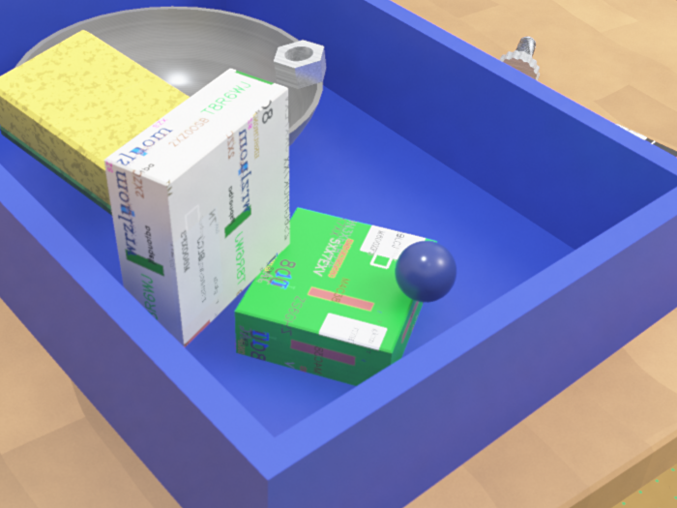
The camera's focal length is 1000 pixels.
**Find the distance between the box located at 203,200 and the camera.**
From the viewpoint of this photo, the box located at 203,200 is 39 cm away.

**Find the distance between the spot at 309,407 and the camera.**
From the viewpoint of this photo, the spot at 309,407 is 43 cm away.

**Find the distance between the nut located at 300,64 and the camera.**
From the viewpoint of this photo, the nut located at 300,64 is 54 cm away.

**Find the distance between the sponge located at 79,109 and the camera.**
From the viewpoint of this photo, the sponge located at 79,109 is 46 cm away.

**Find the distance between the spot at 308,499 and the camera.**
From the viewpoint of this photo, the spot at 308,499 is 34 cm away.

